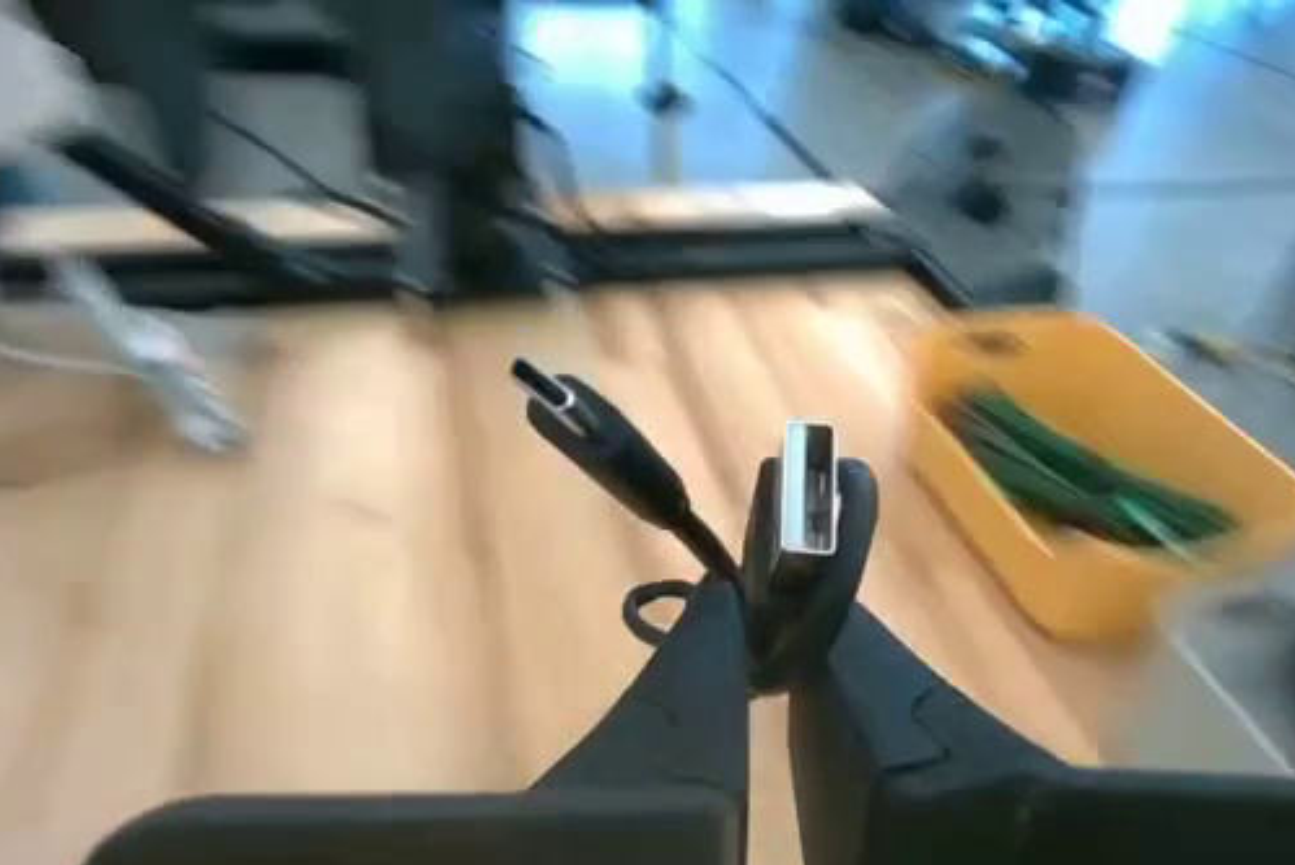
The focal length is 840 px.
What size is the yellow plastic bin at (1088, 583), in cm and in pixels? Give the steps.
Actual size ≈ 20.2 cm
Edges: (918, 350), (1203, 579)
Size in the image = √((1203 − 918)² + (579 − 350)²) = 366 px
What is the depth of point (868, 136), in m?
3.635
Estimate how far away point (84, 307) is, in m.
0.471
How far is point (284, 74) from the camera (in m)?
0.955
